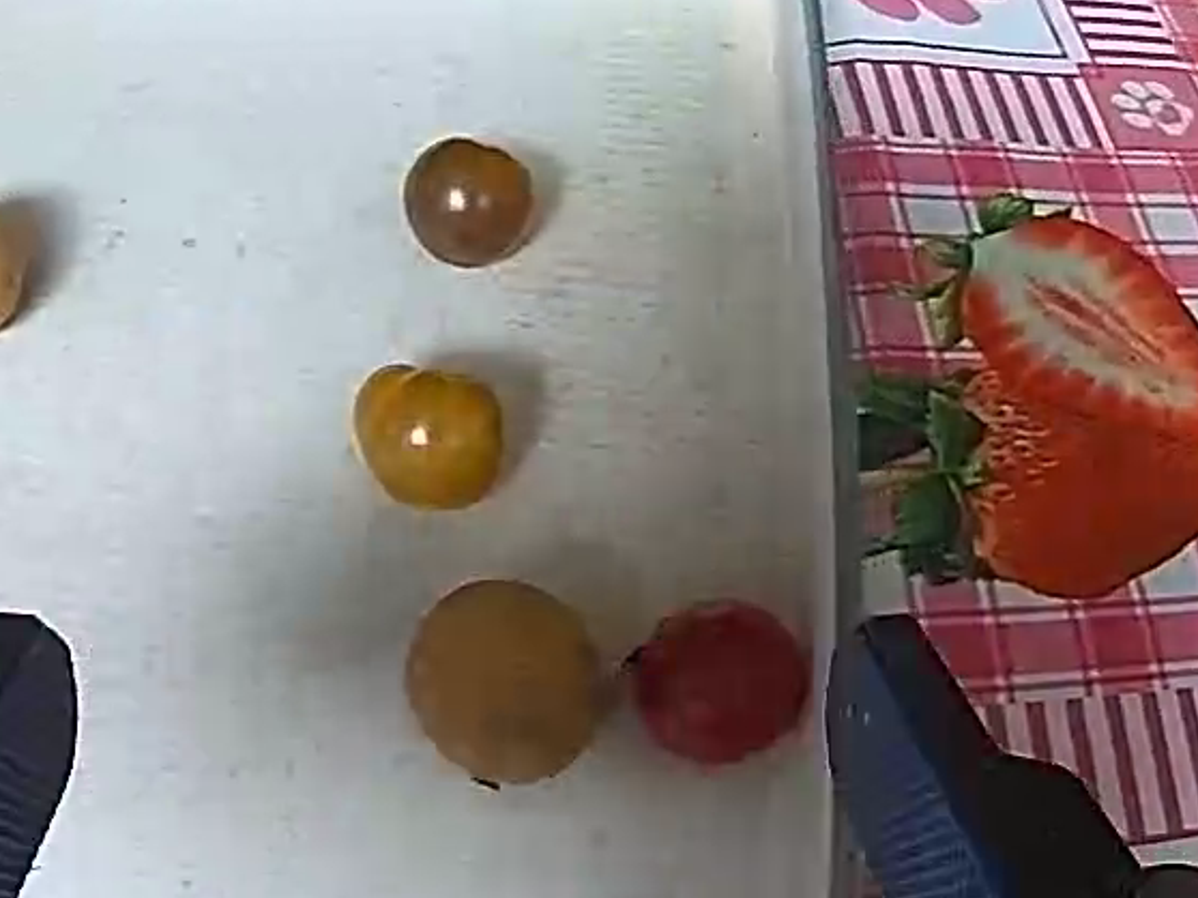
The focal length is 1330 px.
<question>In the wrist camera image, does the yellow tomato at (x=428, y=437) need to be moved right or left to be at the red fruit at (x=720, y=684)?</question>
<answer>Right.</answer>
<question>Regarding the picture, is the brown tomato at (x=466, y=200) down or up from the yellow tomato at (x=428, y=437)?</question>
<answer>Up.</answer>
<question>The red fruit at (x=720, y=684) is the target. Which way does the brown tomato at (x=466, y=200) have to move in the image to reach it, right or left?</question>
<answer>Right.</answer>
